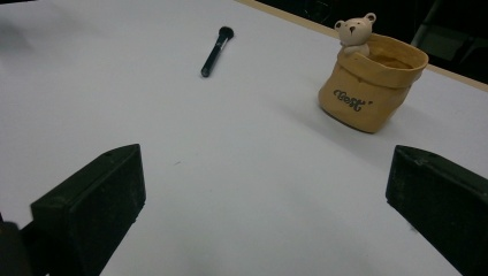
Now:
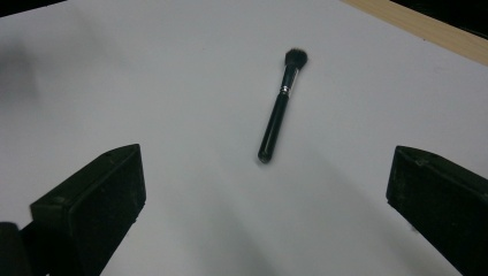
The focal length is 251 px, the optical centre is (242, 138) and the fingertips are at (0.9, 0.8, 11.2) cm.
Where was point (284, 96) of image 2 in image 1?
[217, 47]
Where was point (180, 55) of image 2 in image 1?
[144, 32]
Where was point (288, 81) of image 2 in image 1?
[220, 42]
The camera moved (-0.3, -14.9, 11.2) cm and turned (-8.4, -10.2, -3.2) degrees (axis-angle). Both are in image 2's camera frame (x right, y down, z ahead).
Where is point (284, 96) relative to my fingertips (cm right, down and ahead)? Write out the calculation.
In image 1: (217, 47)
Lens distortion: small
Corrected for the turn = (217, 47) rotated by (8.4, 10.2, 3.2) degrees = (268, 3)
Shift in y = 3 - 96 = -93 px
Pixels from centre = 3 - 138 = -135 px
Depth = (focal length * move down - pixels from centre * move ahead) / shift = (251 * (-14.9) - (-135) * 11.2) / (-93) = (-3739.9 - (-1512)) / (-93) = -2227.9 / (-93) = 24.0 cm
Right of the camera = (x - centre x) * depth / focal length = (284 - 242) * 24.0 / 251 = 4.0 cm
Down from the camera = (y - centre y) * depth / focal length = (96 - 138) * 24.0 / 251 = -4.0 cm
From the fingertips = (right, down, depth) - fingertips = (4.0, -4.0, 24.0) - (0.9, 0.8, 11.2) = (3.1, -4.8, 12.8) cm
Between the fingers? no
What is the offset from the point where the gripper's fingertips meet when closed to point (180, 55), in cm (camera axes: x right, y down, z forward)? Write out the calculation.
In image 1: (144, 32)
Lens distortion: small
Corrected for the turn = (144, 32) rotated by (8.4, 10.2, 3.2) degrees = (194, -12)
Shift in y = -12 - 55 = -67 px
Pixels from centre = -12 - 138 = -150 px
Depth = (focal length * move down - pixels from centre * move ahead) / shift = (251 * (-14.9) - (-150) * 11.2) / (-67) = (-3739.9 - (-1680)) / (-67) = -2059.9 / (-67) = 30.7 cm
Right of the camera = (x - centre x) * depth / focal length = (180 - 242) * 30.7 / 251 = -7.6 cm
Down from the camera = (y - centre y) * depth / focal length = (55 - 138) * 30.7 / 251 = -10.2 cm
From the fingertips = (right, down, depth) - fingertips = (-7.6, -10.2, 30.7) - (0.9, 0.8, 11.2) = (-8.5, -11.0, 19.5) cm
Between the fingers? no
